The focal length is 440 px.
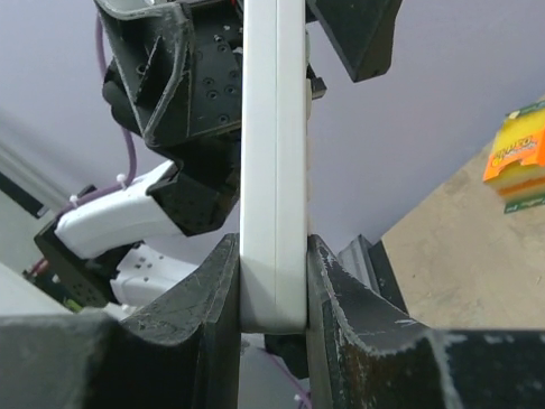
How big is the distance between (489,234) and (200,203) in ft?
1.191

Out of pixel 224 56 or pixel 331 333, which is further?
pixel 224 56

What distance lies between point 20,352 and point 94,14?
740 millimetres

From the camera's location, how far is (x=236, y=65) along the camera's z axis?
0.238m

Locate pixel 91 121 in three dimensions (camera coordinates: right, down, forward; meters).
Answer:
(-0.301, -0.138, 0.731)

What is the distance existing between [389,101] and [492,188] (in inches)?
8.73

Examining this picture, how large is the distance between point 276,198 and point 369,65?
0.132 metres

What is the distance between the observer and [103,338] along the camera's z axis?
38 millimetres

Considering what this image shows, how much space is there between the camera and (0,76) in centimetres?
71.2

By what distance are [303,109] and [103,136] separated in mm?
683

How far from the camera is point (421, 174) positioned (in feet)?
2.365

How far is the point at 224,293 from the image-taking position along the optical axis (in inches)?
3.70

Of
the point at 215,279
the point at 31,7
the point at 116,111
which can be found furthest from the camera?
the point at 31,7

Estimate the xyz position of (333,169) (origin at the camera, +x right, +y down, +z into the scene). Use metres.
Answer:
(0.101, -0.058, 0.728)

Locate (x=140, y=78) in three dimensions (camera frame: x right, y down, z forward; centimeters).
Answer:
(-6.7, -6.3, 22.1)

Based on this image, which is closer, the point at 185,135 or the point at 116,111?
the point at 185,135

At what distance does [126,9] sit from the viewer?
0.690 feet

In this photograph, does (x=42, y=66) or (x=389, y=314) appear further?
(x=42, y=66)

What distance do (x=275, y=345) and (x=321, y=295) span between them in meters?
0.402

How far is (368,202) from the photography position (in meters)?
0.747

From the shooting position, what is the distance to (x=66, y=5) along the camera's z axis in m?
0.659

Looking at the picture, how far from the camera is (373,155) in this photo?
0.713 metres

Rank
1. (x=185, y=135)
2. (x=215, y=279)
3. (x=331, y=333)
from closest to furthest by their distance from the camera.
1. (x=331, y=333)
2. (x=215, y=279)
3. (x=185, y=135)
